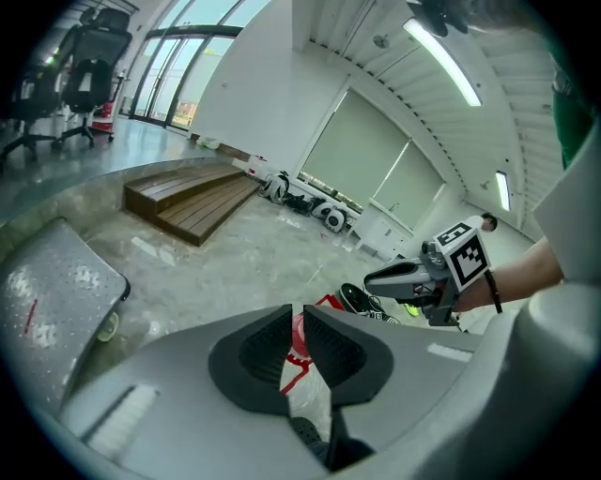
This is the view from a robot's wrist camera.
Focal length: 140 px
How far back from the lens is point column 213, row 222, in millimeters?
918
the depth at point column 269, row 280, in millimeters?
890
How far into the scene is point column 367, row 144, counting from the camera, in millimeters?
2427
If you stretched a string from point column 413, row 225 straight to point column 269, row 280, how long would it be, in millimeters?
4331
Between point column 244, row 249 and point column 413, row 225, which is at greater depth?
point column 413, row 225
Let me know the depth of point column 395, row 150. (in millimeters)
2453
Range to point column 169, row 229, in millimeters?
712
